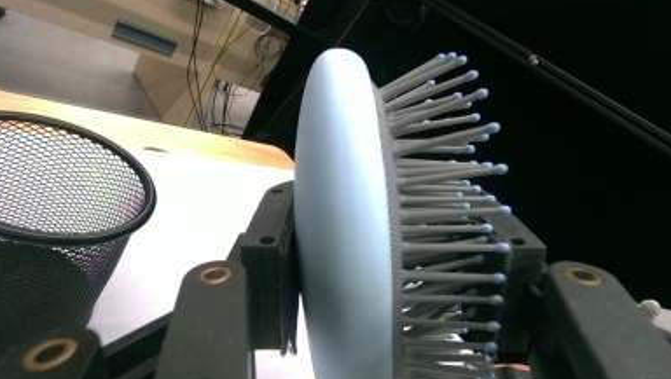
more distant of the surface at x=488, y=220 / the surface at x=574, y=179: surface at x=574, y=179
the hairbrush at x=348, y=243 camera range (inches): 3
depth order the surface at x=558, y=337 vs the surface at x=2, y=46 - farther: surface at x=2, y=46
